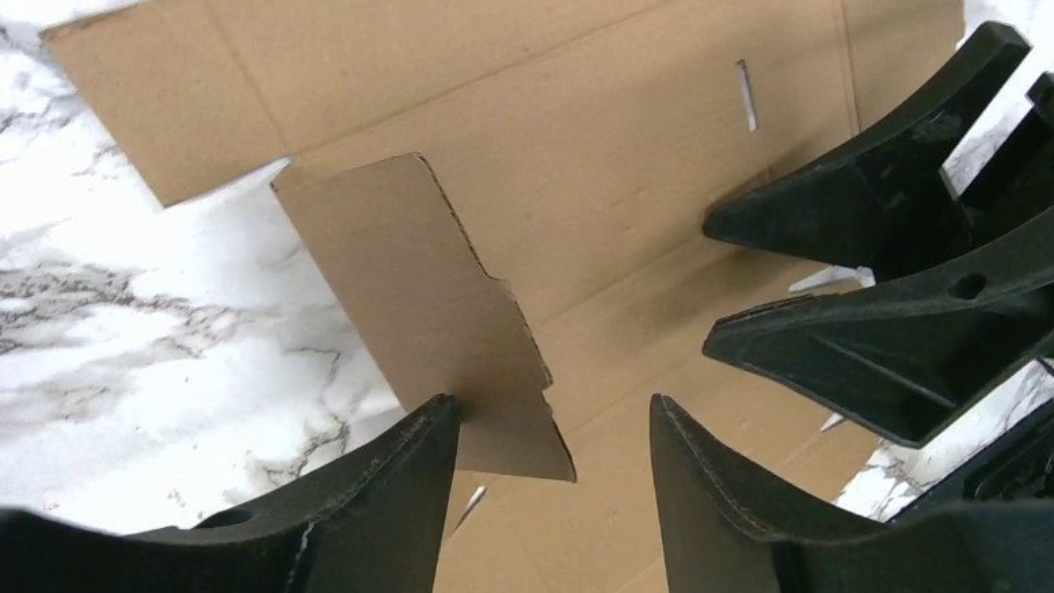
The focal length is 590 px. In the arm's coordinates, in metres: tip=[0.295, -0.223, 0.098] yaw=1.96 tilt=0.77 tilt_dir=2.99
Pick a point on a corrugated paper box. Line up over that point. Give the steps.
Corrugated paper box: at (529, 277)
Going straight down, the gripper lands at: (552, 406)
Gap right in the image ≈ 0.028 m (as if seen from straight overhead; perspective puts the point's pixel left of the landing spot)
Gap up in the image ≈ 0.021 m
Image right, in the arm's axes = (cos(yaw), sin(yaw)) = (cos(1.96), sin(1.96)) = (-0.379, 0.925)
Image up, in the arm's axes = (-sin(yaw), cos(yaw)) = (-0.925, -0.379)
Move = gap right * image right + gap up * image up = 0.028 * (-0.379, 0.925) + 0.021 * (-0.925, -0.379) = (-0.030, 0.018) m
Goal = tip + move = (0.295, -0.223) + (-0.030, 0.018) = (0.265, -0.205) m
Distance to move = sqrt((-0.030)^2 + 0.018^2) = 0.035 m
Lined up to begin with (within 0.02 m)? 0.035 >= 0.02, so no
